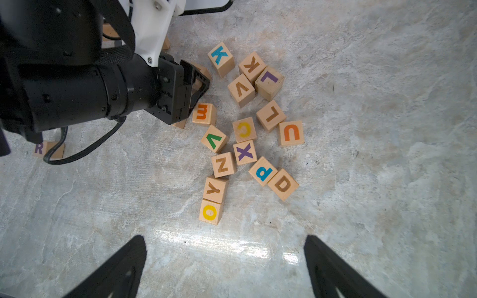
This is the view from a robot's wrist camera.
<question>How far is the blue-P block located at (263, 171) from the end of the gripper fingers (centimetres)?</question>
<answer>Close to 14.5 cm.</answer>
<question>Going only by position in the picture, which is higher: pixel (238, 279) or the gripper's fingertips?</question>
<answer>In the picture, the gripper's fingertips appear higher than pixel (238, 279).</answer>
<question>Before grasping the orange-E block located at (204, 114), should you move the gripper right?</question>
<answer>no</answer>
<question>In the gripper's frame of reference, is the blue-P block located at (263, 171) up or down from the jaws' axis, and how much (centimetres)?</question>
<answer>Shift 4.2 cm down.</answer>
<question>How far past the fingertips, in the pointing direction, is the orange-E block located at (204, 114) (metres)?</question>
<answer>That'd be 0.183 m.</answer>
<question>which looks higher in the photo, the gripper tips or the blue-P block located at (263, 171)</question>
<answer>The blue-P block located at (263, 171) is higher in the photo.</answer>
